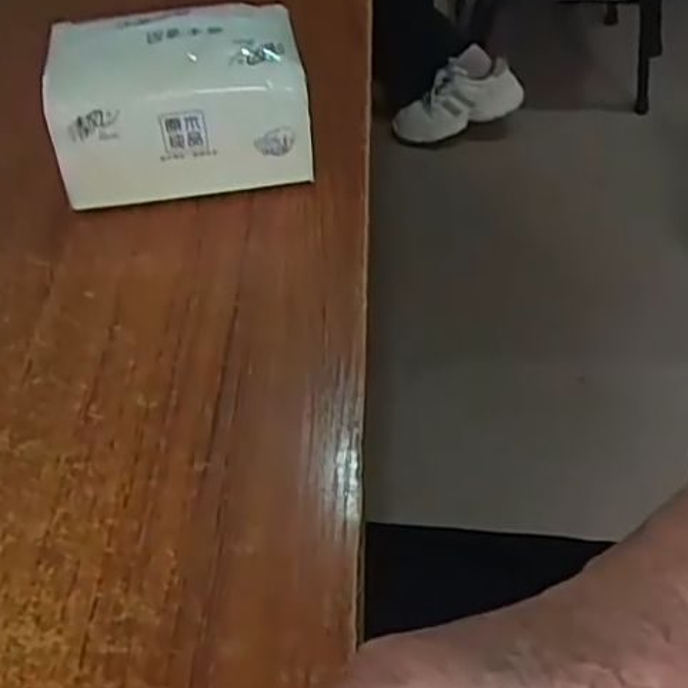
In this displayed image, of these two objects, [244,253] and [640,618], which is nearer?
[640,618]

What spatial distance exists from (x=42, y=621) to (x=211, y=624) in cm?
6.2

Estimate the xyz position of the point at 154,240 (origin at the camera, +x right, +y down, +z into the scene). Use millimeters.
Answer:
(-101, -55, 435)

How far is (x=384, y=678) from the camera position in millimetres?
191

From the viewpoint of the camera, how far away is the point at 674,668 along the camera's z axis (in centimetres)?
20.0

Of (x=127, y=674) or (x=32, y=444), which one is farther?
(x=32, y=444)

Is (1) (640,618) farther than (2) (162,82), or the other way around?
(2) (162,82)

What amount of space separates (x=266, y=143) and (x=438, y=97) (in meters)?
1.11

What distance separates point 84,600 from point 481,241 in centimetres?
142.4

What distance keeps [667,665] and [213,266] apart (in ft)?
0.95

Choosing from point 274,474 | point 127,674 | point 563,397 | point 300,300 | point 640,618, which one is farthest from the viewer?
point 563,397

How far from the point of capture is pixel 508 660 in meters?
0.20

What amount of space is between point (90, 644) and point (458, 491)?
1.06 meters

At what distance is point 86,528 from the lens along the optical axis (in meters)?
0.32

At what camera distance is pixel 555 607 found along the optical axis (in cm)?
21.5

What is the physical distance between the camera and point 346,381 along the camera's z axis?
365 mm

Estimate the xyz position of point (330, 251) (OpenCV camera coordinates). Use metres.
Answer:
(-0.007, -0.049, 0.437)

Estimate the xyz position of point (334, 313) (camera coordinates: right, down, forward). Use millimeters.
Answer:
(-5, -15, 398)

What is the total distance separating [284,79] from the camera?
419 millimetres

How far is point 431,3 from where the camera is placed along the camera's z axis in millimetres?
1511

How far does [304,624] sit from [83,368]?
161mm

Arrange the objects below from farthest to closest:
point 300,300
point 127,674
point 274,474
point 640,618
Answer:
1. point 300,300
2. point 274,474
3. point 127,674
4. point 640,618

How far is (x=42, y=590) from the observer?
298mm
